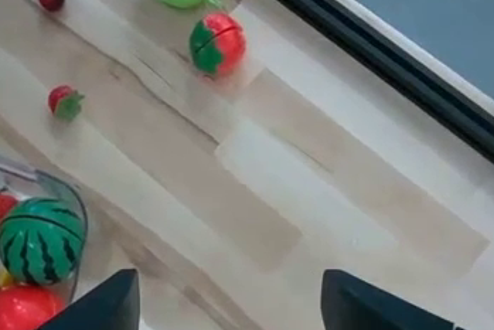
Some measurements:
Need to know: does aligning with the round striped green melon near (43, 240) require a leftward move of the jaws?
yes

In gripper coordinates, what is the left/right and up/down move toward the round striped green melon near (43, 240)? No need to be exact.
left by 11 centimeters, down by 7 centimeters

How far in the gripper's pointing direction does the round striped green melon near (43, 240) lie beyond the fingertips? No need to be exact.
approx. 18 centimeters

